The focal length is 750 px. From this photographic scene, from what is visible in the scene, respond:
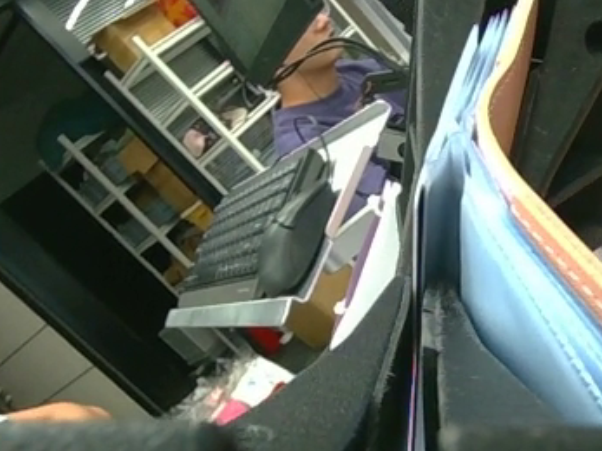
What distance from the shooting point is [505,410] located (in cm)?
8.1

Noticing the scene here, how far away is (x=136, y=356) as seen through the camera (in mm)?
4359

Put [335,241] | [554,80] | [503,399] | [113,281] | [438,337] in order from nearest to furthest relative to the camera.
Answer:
1. [503,399]
2. [438,337]
3. [554,80]
4. [335,241]
5. [113,281]

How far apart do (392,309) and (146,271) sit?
477.3 cm

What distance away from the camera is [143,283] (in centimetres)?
475.9

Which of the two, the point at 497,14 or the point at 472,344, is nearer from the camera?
the point at 472,344

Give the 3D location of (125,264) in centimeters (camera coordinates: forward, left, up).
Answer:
(475.7, 100.6, -22.8)

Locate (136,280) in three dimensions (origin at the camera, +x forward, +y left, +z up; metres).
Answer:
(4.757, 0.947, -0.323)

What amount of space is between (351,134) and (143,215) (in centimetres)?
432.7

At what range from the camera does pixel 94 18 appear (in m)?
4.65

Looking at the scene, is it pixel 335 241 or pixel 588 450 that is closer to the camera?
pixel 588 450

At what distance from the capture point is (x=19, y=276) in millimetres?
4077

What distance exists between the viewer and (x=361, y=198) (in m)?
0.59

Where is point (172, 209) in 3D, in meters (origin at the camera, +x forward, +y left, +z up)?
(4.920, 0.767, 0.107)

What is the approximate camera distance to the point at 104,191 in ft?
15.86

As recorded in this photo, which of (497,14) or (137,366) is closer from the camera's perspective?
(497,14)

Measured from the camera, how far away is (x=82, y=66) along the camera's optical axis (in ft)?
15.00

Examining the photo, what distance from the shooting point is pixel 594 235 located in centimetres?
20.5

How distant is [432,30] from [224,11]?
609 millimetres

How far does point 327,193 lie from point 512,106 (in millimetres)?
441

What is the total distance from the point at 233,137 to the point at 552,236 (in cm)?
447.5

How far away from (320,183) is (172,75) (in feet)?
12.79

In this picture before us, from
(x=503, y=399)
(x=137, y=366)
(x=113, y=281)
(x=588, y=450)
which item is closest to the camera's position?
(x=588, y=450)
